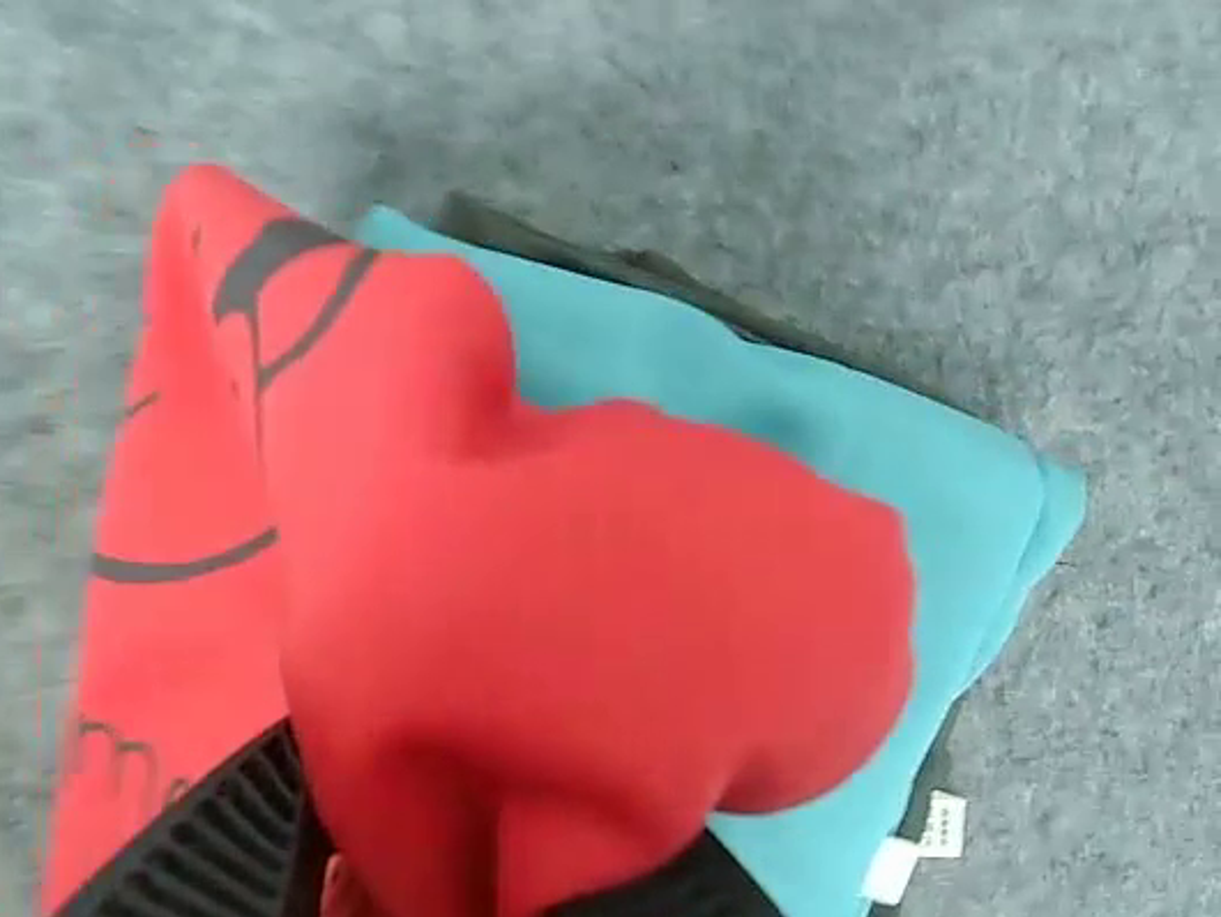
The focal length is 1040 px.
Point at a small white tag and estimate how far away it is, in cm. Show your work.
Pixel: (941, 842)
Endpoints: (939, 858), (950, 792)
Size in pixels = √((950 − 939)² + (858 − 792)²) = 67 px
True size ≈ 1.5 cm
Depth = focal length × true size / size in pixels = 1040 × 1.5 / 67 = 23.3 cm
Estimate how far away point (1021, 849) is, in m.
0.264
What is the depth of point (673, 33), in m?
0.242
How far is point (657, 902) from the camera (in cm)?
9.5
